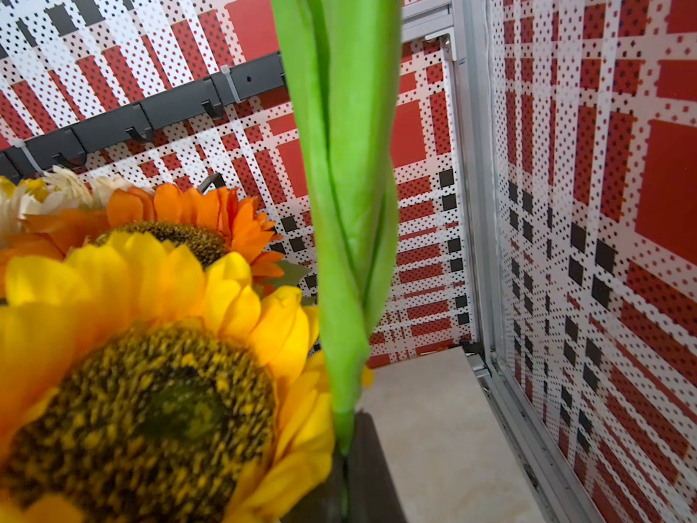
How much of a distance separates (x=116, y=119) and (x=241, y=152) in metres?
0.133

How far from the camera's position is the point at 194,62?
0.357 meters

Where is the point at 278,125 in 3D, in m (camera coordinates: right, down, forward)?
(-0.086, -0.156, 0.400)

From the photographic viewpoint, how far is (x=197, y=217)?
156 mm

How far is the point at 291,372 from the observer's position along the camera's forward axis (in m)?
0.095

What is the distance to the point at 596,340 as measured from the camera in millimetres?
308

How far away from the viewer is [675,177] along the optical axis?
7.55 inches

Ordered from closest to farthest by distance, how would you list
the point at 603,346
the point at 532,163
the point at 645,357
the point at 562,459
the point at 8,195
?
the point at 8,195 → the point at 645,357 → the point at 603,346 → the point at 532,163 → the point at 562,459

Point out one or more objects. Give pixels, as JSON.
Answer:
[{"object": "yellow sunflower", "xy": [151, 412]}]

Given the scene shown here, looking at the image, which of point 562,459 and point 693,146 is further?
point 562,459

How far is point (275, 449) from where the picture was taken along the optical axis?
0.267 feet

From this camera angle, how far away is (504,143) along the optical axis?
14.75 inches

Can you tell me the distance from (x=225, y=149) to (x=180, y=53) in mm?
103

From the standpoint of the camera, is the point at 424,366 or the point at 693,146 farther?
the point at 424,366

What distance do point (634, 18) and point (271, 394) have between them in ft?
0.864

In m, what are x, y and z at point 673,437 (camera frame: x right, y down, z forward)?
(0.237, 0.120, 0.250)

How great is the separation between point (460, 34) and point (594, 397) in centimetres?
36.8

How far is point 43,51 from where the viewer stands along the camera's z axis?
337 millimetres
